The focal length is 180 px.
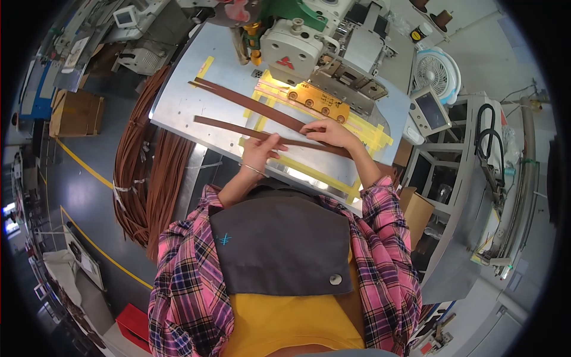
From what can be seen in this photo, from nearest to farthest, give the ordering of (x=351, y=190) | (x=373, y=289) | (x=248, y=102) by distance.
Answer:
(x=373, y=289), (x=248, y=102), (x=351, y=190)

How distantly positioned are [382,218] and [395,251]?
10.4cm

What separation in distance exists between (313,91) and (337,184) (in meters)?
0.282

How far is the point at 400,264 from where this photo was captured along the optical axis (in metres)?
0.233

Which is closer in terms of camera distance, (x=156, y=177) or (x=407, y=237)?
(x=407, y=237)

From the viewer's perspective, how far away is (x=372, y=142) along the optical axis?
52.1cm

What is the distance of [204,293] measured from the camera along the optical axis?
17.6 cm

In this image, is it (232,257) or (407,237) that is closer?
(232,257)

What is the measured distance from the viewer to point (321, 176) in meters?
0.530

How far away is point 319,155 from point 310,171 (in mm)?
57

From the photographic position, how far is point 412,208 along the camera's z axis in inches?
32.77

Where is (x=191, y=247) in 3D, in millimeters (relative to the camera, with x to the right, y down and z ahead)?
(-124, 90, 214)

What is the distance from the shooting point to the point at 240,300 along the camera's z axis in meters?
0.174

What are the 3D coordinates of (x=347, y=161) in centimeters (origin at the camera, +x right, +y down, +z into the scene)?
(19.8, -6.0, 53.7)

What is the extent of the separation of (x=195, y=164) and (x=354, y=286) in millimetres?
780

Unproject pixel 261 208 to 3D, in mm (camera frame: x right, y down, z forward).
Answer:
(-34, 43, 288)

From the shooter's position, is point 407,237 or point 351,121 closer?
point 407,237

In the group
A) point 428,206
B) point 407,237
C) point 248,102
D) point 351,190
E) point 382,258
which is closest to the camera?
point 382,258

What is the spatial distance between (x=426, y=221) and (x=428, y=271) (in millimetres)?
323

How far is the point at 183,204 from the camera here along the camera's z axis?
783 mm

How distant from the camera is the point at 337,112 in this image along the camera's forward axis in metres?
0.479

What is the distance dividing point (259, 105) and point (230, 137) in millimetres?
126

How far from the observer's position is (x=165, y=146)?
679 millimetres
